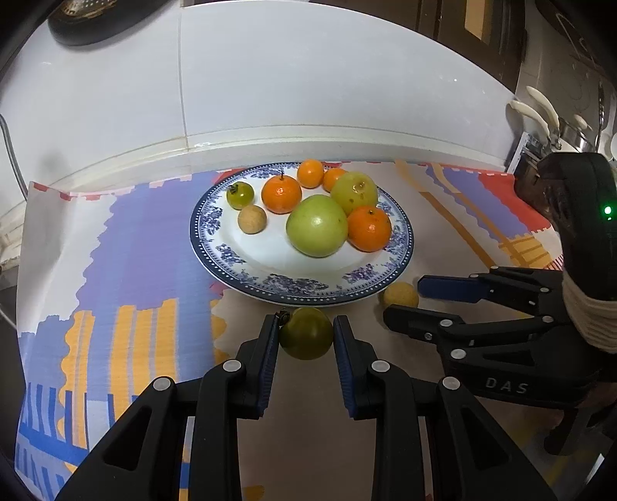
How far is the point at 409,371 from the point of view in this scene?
0.459 ft

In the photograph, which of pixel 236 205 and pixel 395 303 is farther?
pixel 236 205

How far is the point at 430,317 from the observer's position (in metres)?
0.12

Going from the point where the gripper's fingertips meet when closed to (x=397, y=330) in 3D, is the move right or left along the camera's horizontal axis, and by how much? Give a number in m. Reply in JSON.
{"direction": "right", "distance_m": 0.061}

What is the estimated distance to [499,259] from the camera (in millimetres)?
230

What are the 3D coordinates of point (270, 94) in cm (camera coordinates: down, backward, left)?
(-21.4, -24.6, 4.5)

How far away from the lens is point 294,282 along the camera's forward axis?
173 mm

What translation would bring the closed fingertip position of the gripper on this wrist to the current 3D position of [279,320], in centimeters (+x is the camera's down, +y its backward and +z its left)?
(-0.5, 1.3, 1.3)

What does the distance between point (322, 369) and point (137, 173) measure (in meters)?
0.32

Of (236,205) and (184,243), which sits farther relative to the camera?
(236,205)

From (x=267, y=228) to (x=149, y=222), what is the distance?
13.8 cm

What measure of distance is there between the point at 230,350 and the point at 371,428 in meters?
0.10

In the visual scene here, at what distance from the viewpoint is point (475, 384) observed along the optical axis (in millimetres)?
73

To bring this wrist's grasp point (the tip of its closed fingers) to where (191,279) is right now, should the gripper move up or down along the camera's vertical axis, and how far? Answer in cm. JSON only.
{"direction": "up", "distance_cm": 2.0}

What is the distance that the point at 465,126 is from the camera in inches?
13.39

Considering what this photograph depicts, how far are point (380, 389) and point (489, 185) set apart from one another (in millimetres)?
544

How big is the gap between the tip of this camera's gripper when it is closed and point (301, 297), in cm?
3.2

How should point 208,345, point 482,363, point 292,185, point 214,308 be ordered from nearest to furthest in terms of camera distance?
point 482,363
point 208,345
point 214,308
point 292,185

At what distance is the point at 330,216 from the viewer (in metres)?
0.18

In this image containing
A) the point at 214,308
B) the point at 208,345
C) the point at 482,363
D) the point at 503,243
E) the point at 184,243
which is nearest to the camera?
the point at 482,363

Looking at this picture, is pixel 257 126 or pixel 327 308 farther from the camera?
pixel 257 126

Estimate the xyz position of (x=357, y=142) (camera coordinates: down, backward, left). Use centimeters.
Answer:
(-17.7, -31.6, -7.7)

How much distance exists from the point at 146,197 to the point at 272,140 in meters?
0.18

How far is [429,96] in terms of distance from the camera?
284 mm

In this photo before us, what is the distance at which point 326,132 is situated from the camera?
30.7 cm

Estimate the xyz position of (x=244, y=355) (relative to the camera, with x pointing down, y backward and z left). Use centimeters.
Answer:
(4.0, -9.3, 2.6)

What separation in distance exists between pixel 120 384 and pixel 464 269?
325mm
